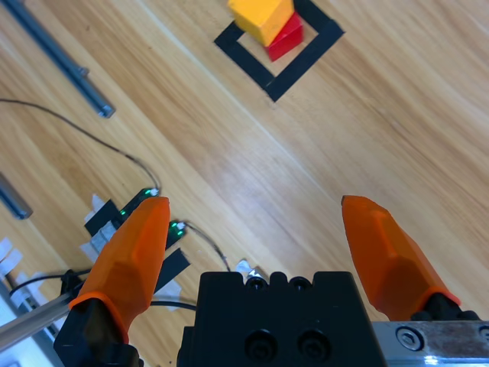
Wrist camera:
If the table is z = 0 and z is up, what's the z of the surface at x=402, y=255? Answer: Its height is 23.1 cm.
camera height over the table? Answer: The camera is at 33.8 cm.
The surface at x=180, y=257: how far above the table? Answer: It's 0.0 cm up.
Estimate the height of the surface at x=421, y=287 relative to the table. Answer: It's 23.8 cm up.
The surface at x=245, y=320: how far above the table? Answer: Its height is 27.2 cm.
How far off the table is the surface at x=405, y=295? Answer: It's 23.2 cm up.
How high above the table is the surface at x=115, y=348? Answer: Its height is 26.9 cm.
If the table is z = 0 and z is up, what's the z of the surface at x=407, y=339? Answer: Its height is 26.0 cm.
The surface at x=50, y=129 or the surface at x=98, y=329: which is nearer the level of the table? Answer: The surface at x=50, y=129 is lower.
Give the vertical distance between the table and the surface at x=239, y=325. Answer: It's 27.4 cm up.
